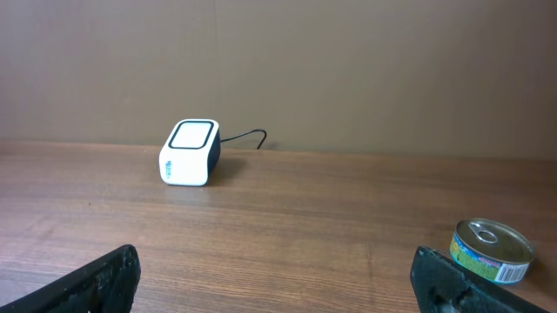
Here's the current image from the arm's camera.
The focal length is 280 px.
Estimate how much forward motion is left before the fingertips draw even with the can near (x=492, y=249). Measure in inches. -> 6.5 in
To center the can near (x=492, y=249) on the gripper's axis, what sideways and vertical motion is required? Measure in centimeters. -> 23.5 cm to the right / 14.8 cm down
